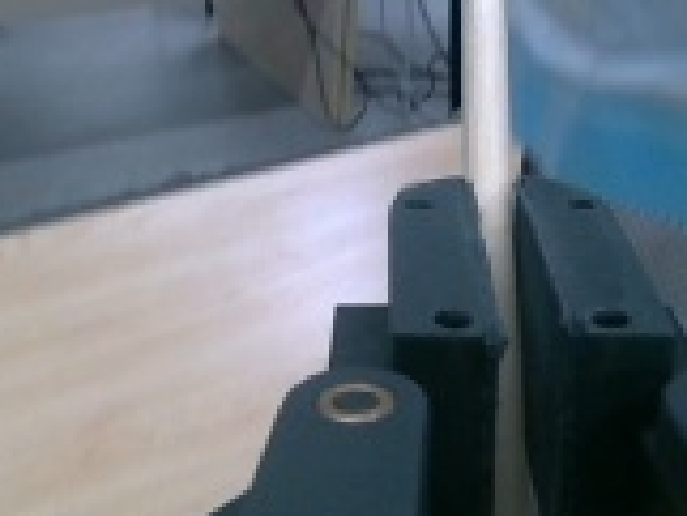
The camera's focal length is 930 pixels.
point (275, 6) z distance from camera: 2.007 m
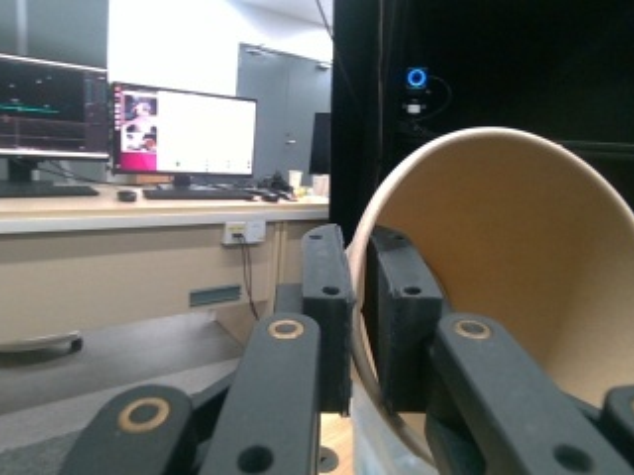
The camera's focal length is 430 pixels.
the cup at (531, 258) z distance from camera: 0.168 m
